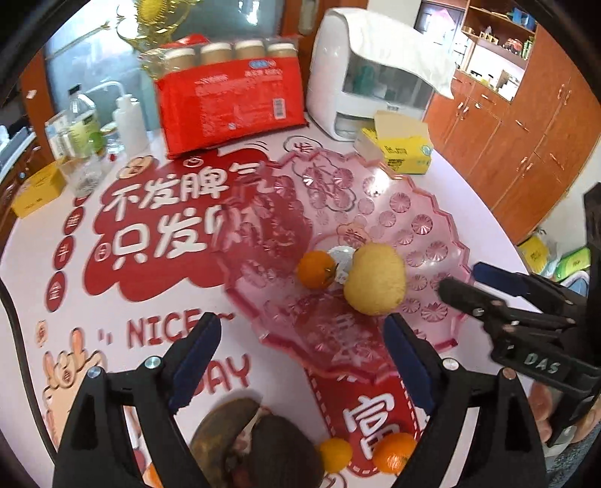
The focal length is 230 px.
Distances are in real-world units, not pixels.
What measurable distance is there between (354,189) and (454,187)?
12.40 inches

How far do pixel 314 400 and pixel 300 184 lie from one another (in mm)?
246

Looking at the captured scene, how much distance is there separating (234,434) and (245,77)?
0.48m

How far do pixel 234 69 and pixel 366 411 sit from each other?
509mm

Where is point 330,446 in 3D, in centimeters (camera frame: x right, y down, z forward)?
(2.6, 16.1, 14.2)

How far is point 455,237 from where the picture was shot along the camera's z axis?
23.7cm

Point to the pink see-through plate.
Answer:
[425, 229]

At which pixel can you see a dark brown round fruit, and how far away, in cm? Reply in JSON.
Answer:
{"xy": [255, 443], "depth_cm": 12.8}

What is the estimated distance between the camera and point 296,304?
210 millimetres

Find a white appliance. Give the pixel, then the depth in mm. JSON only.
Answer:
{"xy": [361, 86], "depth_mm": 332}

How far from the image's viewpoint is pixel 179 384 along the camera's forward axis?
6.5 cm

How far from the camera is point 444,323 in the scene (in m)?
0.18

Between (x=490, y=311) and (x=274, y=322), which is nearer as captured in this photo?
(x=490, y=311)

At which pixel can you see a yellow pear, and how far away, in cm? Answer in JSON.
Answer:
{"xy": [376, 283], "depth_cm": 19.1}

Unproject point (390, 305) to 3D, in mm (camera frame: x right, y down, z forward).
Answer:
(82, 45, 192)

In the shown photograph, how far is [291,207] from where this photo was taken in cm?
27.9

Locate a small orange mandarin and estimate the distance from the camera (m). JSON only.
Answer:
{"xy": [316, 269], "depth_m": 0.224}

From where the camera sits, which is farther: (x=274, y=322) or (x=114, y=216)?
(x=114, y=216)

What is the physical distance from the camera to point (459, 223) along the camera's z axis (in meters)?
0.36

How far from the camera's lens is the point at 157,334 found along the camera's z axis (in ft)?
0.64

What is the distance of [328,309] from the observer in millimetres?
229

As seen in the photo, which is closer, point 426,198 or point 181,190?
point 426,198

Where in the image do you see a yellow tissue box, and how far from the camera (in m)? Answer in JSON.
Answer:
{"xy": [402, 150], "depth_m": 0.365}
